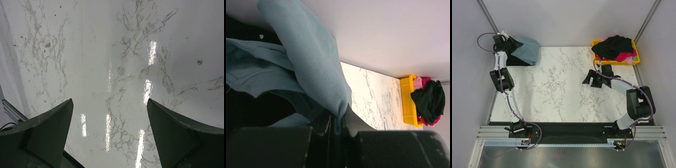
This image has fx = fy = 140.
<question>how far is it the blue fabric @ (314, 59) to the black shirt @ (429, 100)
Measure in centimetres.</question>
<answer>69.3 cm</answer>
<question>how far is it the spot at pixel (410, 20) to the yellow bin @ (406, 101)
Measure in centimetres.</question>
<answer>51.8 cm</answer>
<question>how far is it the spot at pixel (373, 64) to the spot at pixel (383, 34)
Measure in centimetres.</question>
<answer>20.0 cm</answer>
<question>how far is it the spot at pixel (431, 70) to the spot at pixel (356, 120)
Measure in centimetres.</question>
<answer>64.1 cm</answer>
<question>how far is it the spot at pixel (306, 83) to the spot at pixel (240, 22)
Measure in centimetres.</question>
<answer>18.6 cm</answer>
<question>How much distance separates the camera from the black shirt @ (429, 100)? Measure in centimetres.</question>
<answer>64.3 cm</answer>
